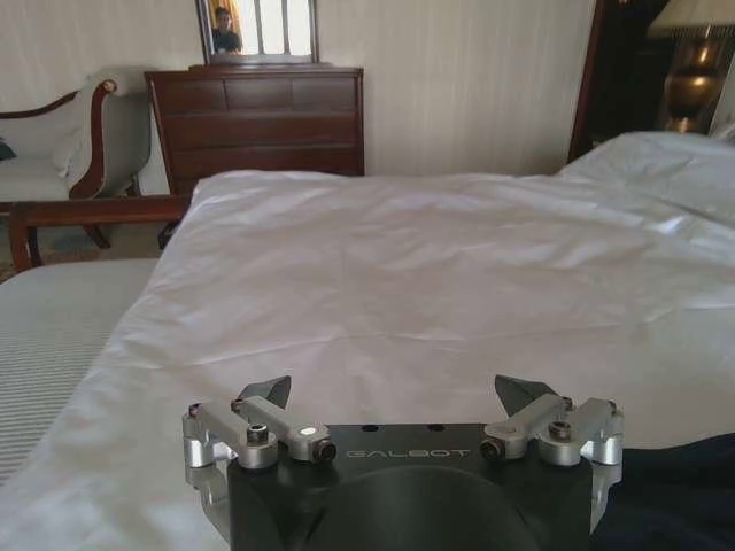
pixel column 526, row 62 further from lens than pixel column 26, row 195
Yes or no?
yes

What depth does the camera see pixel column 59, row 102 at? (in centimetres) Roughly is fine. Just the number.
273

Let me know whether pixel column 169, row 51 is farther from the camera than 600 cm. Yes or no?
no

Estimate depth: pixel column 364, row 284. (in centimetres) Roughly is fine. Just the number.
65

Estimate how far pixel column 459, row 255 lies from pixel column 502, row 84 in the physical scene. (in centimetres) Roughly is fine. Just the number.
278

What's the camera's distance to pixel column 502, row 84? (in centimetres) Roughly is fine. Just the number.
308

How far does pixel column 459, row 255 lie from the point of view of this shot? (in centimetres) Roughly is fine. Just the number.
75

